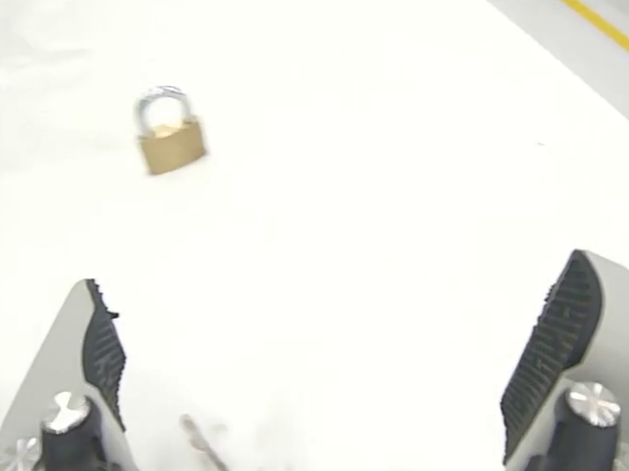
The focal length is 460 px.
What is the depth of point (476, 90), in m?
0.382
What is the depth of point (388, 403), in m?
0.237
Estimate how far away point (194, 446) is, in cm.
22.1
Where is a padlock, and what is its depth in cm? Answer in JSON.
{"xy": [167, 145], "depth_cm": 30.8}
